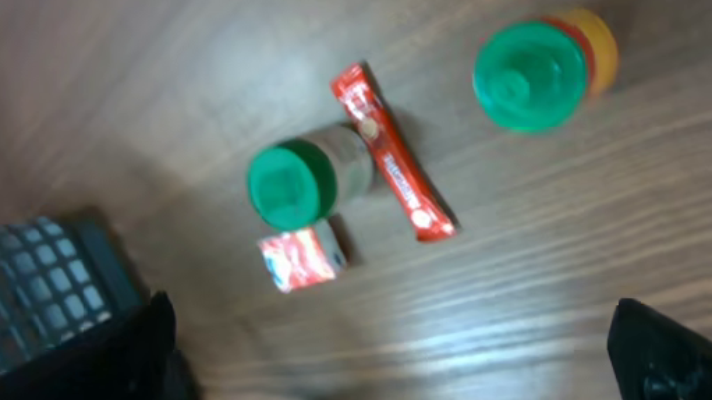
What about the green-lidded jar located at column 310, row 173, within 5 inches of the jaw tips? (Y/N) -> N.
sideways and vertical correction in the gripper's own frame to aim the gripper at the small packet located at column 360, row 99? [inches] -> Left: 1.1 inches and down: 1.6 inches.
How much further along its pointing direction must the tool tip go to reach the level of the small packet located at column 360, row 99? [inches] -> About 10.9 inches.
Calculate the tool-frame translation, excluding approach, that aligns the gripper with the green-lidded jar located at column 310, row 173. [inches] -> Left: 2.2 inches and down: 2.7 inches.
